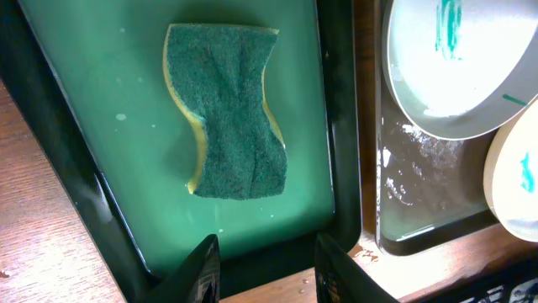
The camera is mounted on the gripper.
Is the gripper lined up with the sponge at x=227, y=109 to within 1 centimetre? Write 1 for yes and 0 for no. 0
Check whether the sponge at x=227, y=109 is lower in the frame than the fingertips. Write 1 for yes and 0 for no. 0
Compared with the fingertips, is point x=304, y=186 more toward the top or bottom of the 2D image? top
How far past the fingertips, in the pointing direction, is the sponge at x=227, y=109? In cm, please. 10.1 centimetres
